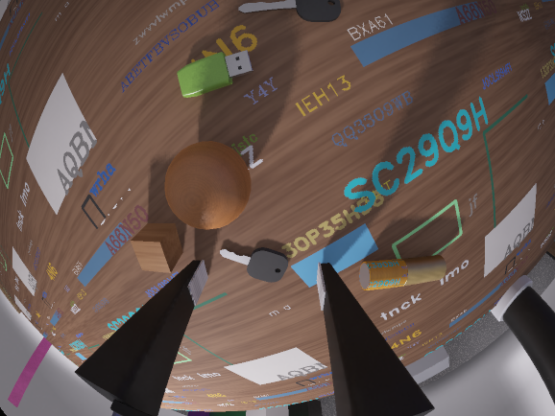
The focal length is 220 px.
Tell me how far into the scene the point at (160, 32) sits, measured from the camera. A rough figure will do.
9 cm.
In this photo, does the USB stick seen at (212, 73) lie less than 6.1 cm from the point the shot was taken from?
No.
Depth reading at the point at (392, 343)? A rough figure will do.
20 cm.
how far away is the cube seen at (157, 247) from the point at (452, 200)
A rough figure will do.
21 cm.
Assess if the cube seen at (157, 247) is at a larger distance from the camera than the ball seen at (207, 185).
Yes.
